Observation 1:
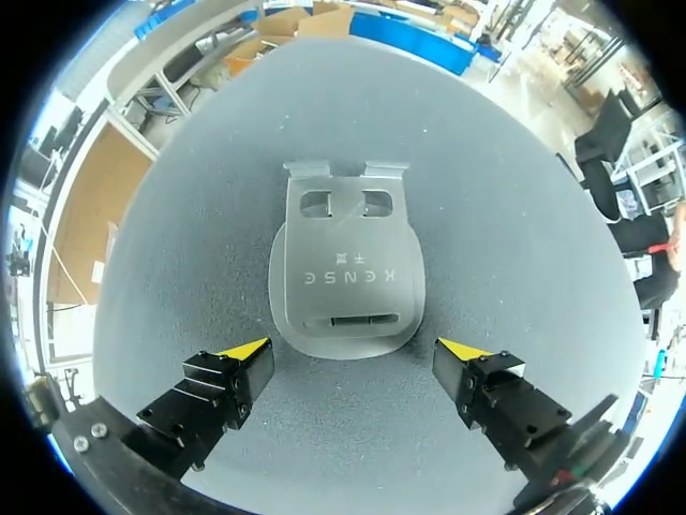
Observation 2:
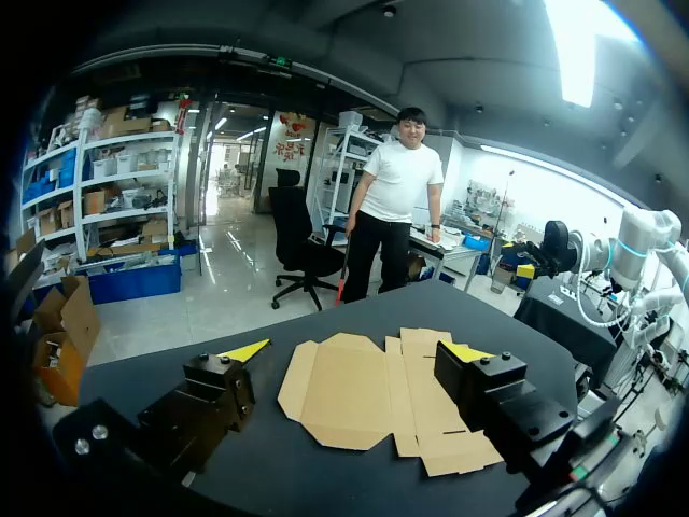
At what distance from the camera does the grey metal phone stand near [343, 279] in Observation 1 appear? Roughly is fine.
Depth: 4 inches.

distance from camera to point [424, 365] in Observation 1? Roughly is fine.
5 inches, roughly.

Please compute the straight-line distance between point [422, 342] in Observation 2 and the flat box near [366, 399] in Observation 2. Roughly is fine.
About 9 inches.

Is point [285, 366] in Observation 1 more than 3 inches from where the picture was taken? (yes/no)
yes

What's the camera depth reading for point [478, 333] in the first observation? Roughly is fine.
Around 5 inches.

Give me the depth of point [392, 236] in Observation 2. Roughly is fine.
About 59 inches.

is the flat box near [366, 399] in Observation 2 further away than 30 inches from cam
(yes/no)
no

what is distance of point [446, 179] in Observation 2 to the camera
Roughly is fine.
Looks like 162 inches.

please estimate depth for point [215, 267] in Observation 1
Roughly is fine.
Point [215, 267] in Observation 1 sits about 5 inches away.

